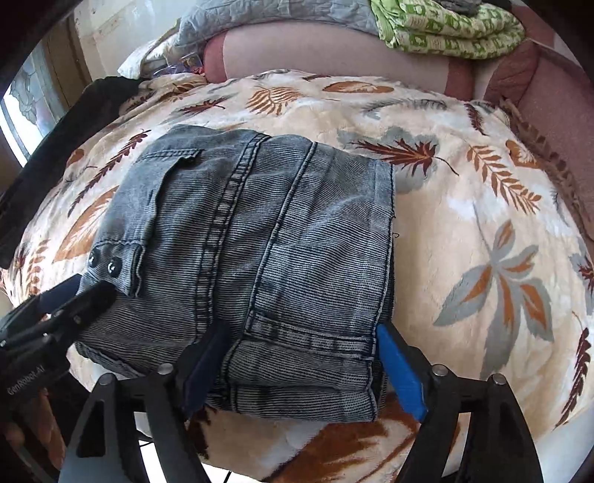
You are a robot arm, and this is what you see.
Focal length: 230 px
**Please report the distance between the lens and pixel <123, 172>. Use cm. Reply in plain English.**
Around 24.8 cm.

**Please report the distance between the lens and pixel <304, 125>. Use cm. Reply in plain English.**
Around 23.9 cm.

**Please report the distance between the lens and pixel <448, 204>. Use cm. Reply in plain English.**
Around 18.0 cm.

**Please report the distance between the lens and pixel <219, 394>. Use cm. Reply in plain English.**
Around 10.0 cm.

